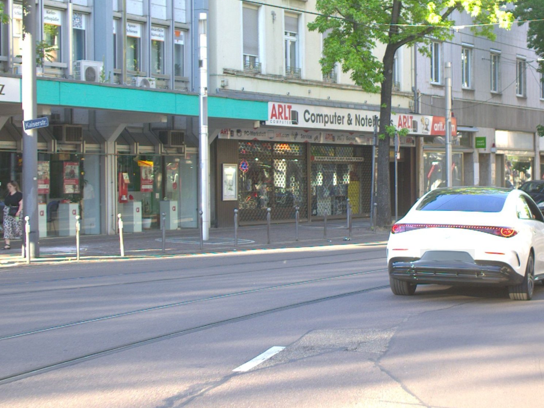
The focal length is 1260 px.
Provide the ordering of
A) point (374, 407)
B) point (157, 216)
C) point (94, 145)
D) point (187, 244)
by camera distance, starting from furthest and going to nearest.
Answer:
point (157, 216) > point (94, 145) > point (187, 244) > point (374, 407)

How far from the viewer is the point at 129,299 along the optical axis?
644 inches

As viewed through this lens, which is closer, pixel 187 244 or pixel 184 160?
pixel 187 244

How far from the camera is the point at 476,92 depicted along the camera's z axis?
5569cm

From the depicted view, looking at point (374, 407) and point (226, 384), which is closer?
point (374, 407)

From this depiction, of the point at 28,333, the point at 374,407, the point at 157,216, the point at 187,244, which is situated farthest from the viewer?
the point at 157,216

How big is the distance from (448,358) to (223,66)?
29.3 m

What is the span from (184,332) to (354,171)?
122 feet

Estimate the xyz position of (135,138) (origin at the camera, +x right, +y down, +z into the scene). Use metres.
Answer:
(-3.92, -1.88, 36.13)

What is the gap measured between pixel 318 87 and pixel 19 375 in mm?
34897

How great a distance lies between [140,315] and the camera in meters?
14.5

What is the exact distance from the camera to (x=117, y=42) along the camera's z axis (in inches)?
1380

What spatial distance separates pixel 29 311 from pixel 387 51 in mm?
35275

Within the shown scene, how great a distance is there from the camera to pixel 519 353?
11435 mm

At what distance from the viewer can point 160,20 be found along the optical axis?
37313 mm

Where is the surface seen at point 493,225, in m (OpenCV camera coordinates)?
(2.69, 0.26, 15.22)

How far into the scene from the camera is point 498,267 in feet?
49.0

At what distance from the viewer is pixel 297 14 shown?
4335 centimetres

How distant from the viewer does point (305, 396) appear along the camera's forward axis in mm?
9098

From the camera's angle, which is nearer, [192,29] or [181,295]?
[181,295]

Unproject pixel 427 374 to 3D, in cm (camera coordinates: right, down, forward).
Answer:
(125, 137, 1015)

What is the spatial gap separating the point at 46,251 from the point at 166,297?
424 inches

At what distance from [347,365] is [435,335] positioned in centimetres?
236
